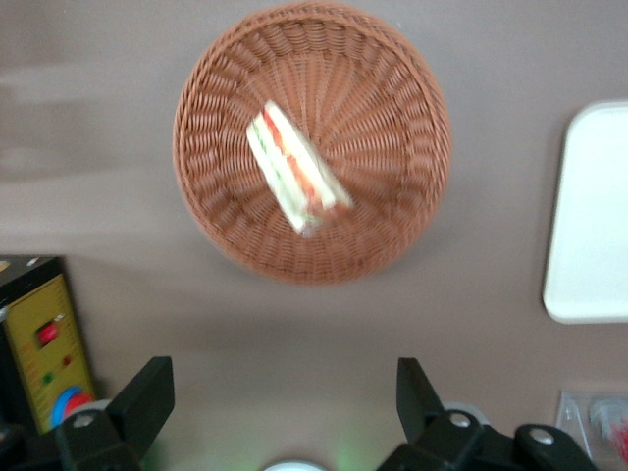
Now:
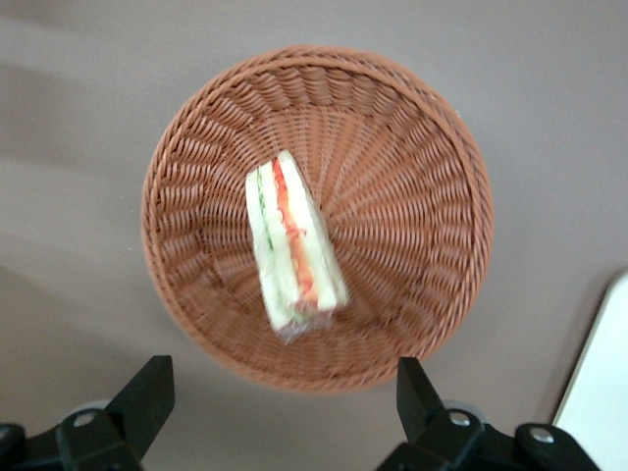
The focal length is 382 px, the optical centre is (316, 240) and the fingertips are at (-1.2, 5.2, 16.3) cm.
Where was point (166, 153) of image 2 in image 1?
[181, 131]
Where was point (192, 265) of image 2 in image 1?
[228, 212]
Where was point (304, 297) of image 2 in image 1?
[312, 201]
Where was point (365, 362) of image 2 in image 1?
[379, 244]
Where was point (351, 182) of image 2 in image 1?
[327, 109]
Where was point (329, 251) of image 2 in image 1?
[325, 168]
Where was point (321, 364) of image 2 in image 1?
[347, 256]
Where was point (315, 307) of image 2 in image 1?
[321, 206]
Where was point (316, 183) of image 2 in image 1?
[300, 118]
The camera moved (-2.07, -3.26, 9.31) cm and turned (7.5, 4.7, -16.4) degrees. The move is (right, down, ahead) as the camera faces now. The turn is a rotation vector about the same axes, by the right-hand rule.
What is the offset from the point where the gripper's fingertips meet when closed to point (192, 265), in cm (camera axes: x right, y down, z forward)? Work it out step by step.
Match in image 1: (228, 212)
Lens distortion: small
Without the rotation = (228, 212) rotated by (-7.5, -4.7, 16.4) degrees = (200, 233)
Parallax in y = 233 − 265 = -32 px
Pixels from centre = 233 − 240 = -7 px
Depth = (focal length × move down − pixels from centre × move ahead) / parallax = (382 × (-3.26) − (-7) × 9.31) / (-32) = (-1245.32 − (-65.17)) / (-32) = -1180.15 / (-32) = 36.9 cm
Right of the camera = (x − centre x) × depth / focal length = (192 − 316) × 36.9 / 382 = -12.0 cm
Down from the camera = (y − centre y) × depth / focal length = (265 − 240) × 36.9 / 382 = 2.4 cm
Offset = (right, down, depth) − fingertips = (-12.0, 2.4, 36.9) − (-1.2, 5.2, 16.3) = (-10.8, -2.8, 20.6) cm
Between the fingers? no
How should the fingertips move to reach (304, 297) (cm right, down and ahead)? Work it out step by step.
Match in image 1: (312, 201)
Lens distortion: small
Without the rotation = (312, 201) rotated by (-7.5, -4.7, 16.4) degrees = (285, 246)
Parallax in y = 246 − 297 = -51 px
Pixels from centre = 246 − 240 = 6 px
Depth = (focal length × move down − pixels from centre × move ahead) / parallax = (382 × (-3.26) − 6 × 9.31) / (-51) = (-1245.32 − 55.86) / (-51) = -1301.18 / (-51) = 25.5 cm
Right of the camera = (x − centre x) × depth / focal length = (304 − 316) × 25.5 / 382 = -0.8 cm
Down from the camera = (y − centre y) × depth / focal length = (297 − 240) × 25.5 / 382 = 3.8 cm
Offset = (right, down, depth) − fingertips = (-0.8, 3.8, 25.5) − (-1.2, 5.2, 16.3) = (0.4, -1.4, 9.2) cm
Between the fingers? no
